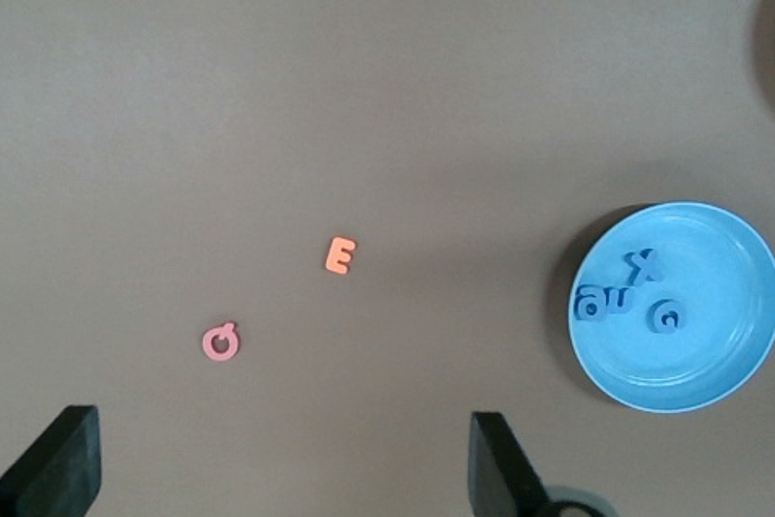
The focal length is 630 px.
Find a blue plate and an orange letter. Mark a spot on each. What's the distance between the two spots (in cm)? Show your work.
Blue plate: pixel (675, 303), depth ≈ 58.7 cm
Orange letter: pixel (340, 254), depth ≈ 57.9 cm
Gap in the image plane ≈ 31.8 cm
Depth gap = 58.7 − 57.9 = 0.8 cm
Total distance = √(gap in the image plane² + depth gap²) = √(31.8² + 0.8²) = 31.8 cm
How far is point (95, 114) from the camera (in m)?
0.566
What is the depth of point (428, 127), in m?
0.573
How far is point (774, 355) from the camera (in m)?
0.604
